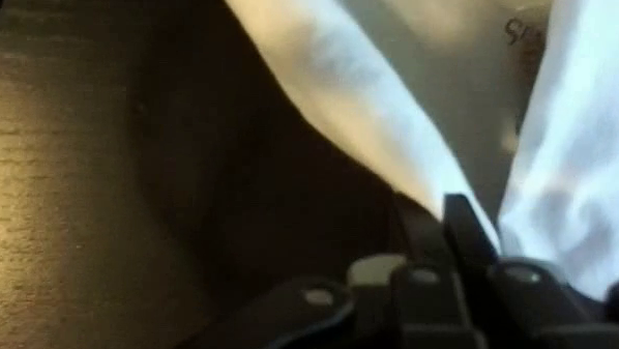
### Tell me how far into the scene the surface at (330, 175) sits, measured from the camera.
0.280 m

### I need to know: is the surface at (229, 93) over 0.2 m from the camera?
yes

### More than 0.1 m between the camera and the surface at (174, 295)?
yes

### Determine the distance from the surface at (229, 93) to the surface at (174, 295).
0.076 m

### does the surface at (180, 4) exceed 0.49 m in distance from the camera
no

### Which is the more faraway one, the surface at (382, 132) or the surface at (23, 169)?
the surface at (23, 169)

